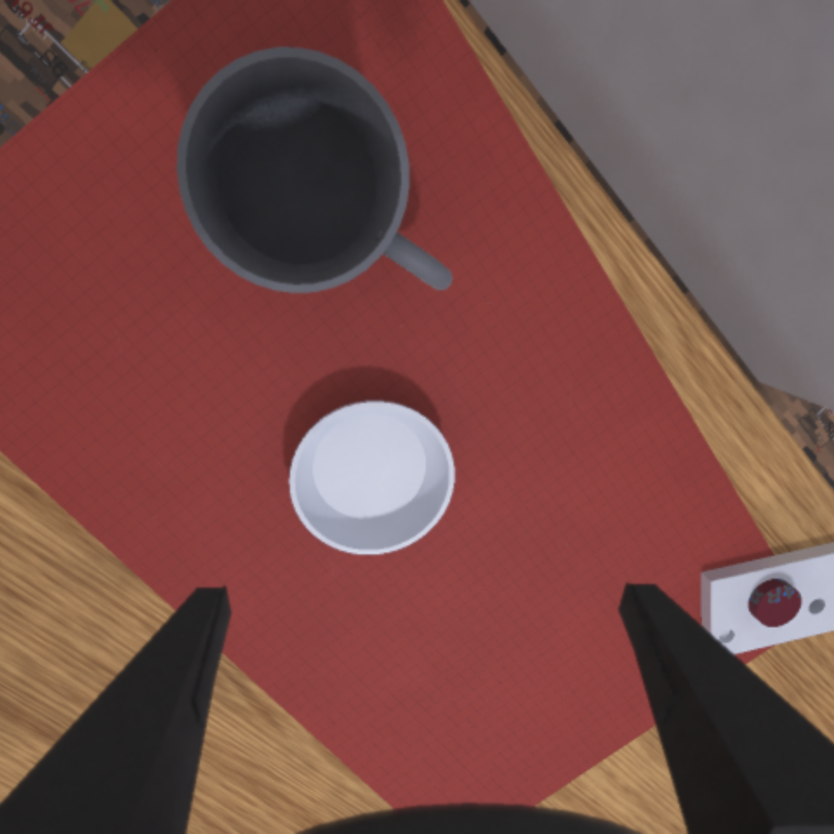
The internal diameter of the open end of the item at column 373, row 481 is 8 centimeters.
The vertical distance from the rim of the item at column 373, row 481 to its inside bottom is 2 centimeters.
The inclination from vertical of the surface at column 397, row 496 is 90 deg.
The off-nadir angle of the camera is 21 deg.
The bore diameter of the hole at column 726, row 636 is 1 centimeter.
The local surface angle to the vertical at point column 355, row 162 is 90 deg.
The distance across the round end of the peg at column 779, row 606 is 3 centimeters.
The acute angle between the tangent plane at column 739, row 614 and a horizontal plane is 1 deg.
